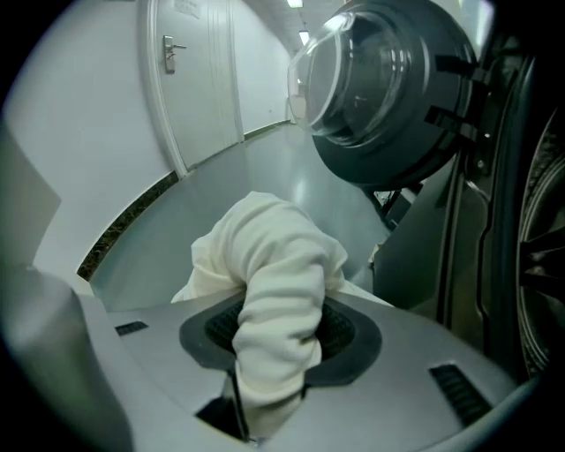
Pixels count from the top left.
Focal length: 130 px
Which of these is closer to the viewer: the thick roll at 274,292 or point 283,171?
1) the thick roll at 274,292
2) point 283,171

1

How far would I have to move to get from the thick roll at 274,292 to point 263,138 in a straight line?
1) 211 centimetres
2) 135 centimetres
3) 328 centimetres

1

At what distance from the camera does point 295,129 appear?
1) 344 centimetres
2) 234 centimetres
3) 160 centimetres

2

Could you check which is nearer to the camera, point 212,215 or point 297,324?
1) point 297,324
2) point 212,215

1

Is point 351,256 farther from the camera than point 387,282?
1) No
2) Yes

2

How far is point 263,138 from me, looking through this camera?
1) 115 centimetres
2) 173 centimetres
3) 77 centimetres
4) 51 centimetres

2

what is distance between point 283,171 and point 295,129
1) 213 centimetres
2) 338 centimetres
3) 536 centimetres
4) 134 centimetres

1

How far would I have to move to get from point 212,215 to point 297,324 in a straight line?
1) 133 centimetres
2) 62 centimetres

2

